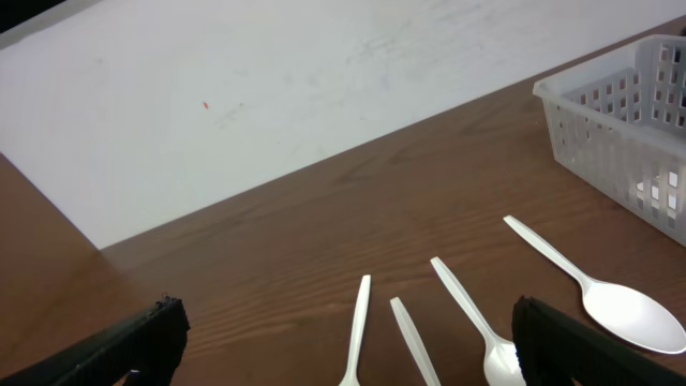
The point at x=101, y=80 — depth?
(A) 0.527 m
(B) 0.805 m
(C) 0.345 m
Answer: (A) 0.527 m
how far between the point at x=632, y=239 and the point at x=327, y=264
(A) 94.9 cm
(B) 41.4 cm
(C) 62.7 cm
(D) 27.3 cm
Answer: (D) 27.3 cm
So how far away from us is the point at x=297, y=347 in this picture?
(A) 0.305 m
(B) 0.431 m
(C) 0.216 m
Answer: (A) 0.305 m
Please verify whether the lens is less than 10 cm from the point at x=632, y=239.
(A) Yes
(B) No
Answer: (B) No
